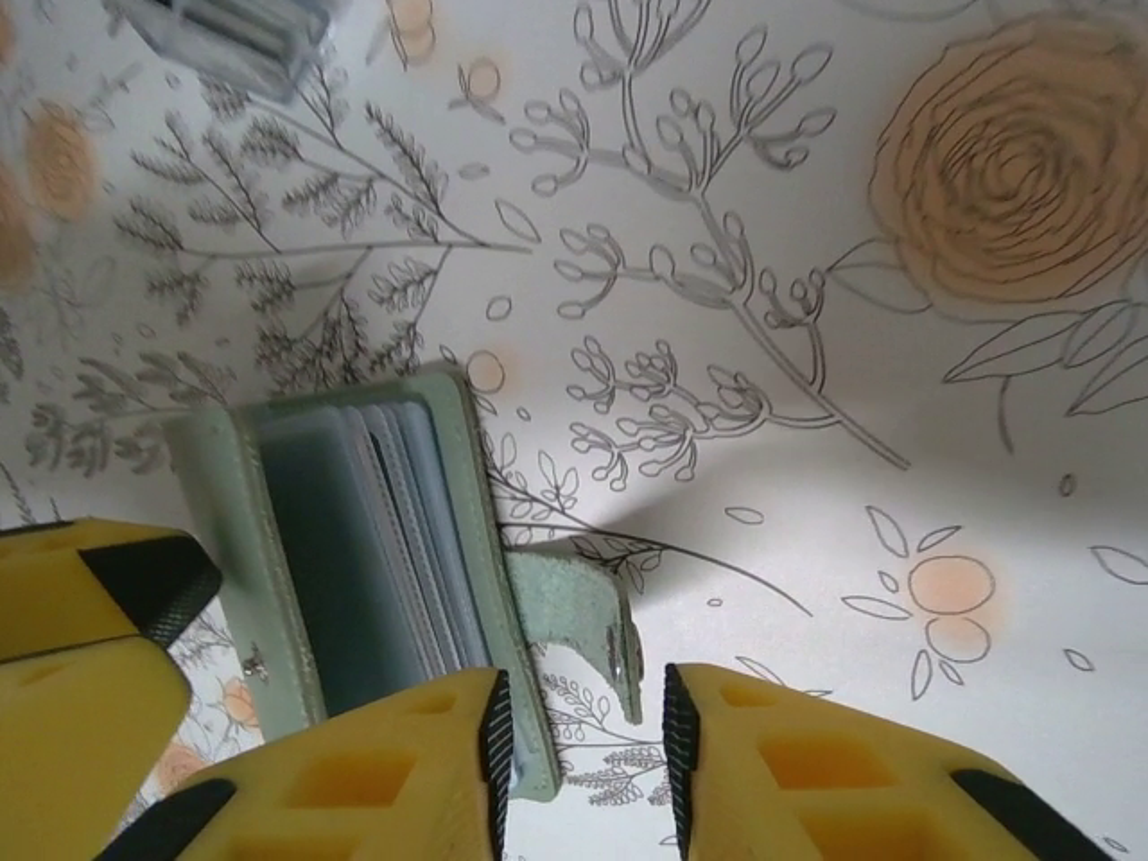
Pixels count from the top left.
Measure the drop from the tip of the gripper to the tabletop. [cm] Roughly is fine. 5 cm
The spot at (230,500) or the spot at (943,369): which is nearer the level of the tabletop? the spot at (943,369)
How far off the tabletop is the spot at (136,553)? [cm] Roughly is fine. 4 cm
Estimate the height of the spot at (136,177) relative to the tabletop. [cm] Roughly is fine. 0 cm
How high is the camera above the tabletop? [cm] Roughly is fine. 12 cm
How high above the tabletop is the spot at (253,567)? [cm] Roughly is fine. 3 cm
